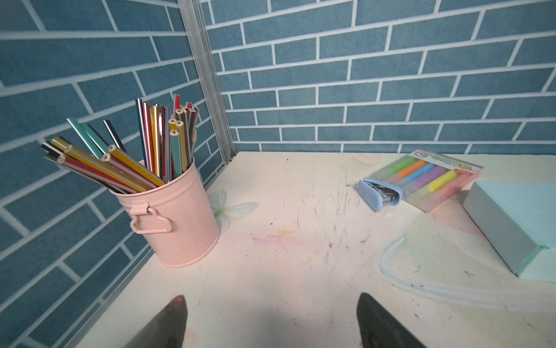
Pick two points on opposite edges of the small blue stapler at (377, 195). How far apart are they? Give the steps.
Actual span ≈ 4.7 cm
Opposite edges: (373, 210), (383, 181)
Span in the image = √((383 − 373)² + (210 − 181)²) = 31 px
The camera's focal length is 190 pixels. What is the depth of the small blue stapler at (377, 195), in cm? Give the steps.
Depth = focal length × actual span / span in the image = 190 × 4.7 / 31 = 28.8 cm
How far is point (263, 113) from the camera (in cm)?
50.8
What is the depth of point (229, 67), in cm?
46.9
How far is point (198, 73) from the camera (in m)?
0.46
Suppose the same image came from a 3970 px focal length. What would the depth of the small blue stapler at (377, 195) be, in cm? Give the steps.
Depth = focal length × actual span / span in the image = 3970 × 4.7 / 31 = 601.9 cm
